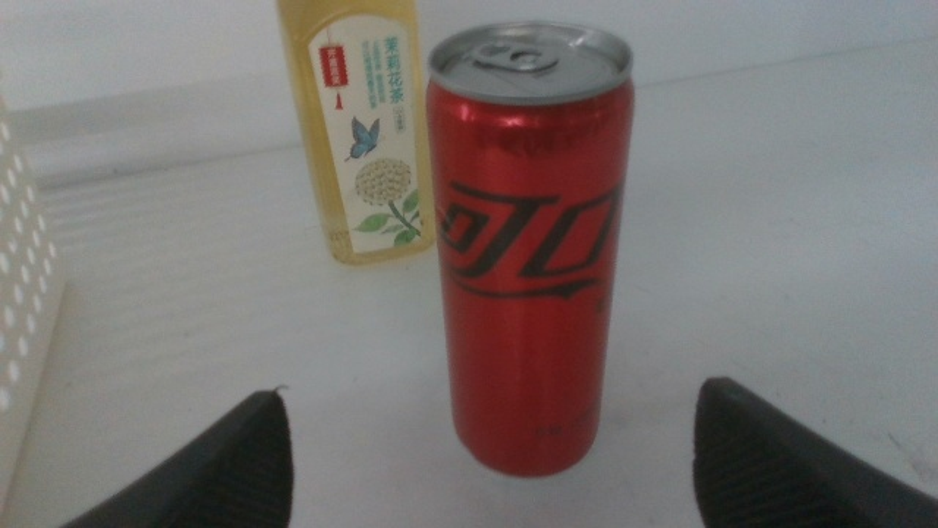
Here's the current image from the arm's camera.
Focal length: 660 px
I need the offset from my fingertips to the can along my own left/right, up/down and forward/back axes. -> right by 1.2 centimeters, then up by 1.4 centimeters, then forward by 6.7 centimeters
